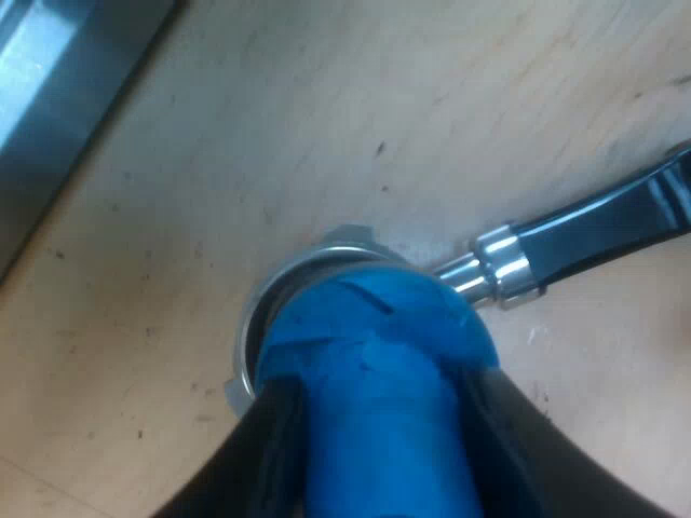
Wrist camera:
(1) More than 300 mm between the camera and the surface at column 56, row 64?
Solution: no
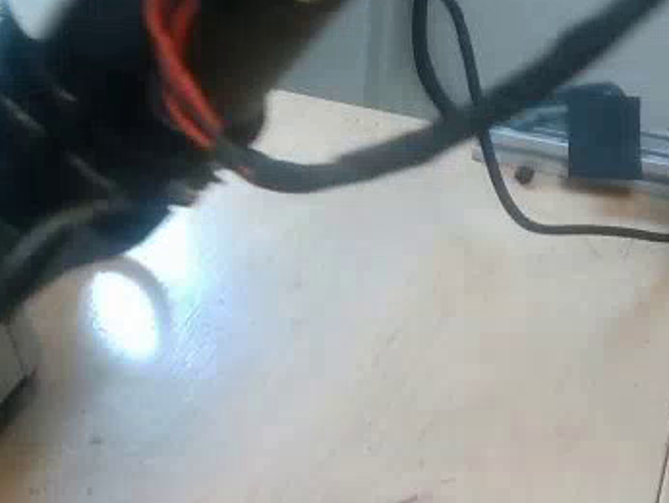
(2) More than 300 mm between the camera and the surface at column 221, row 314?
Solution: yes
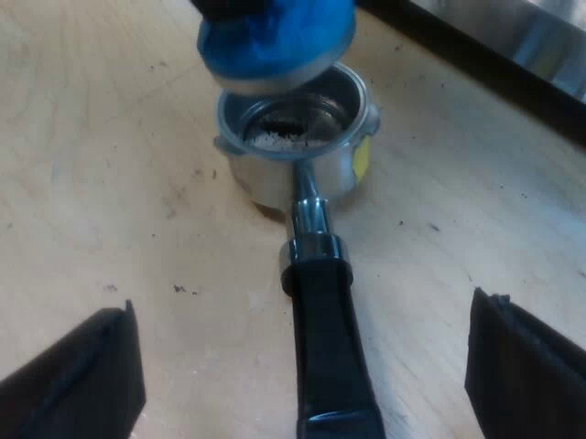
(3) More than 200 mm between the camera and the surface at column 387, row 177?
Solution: yes
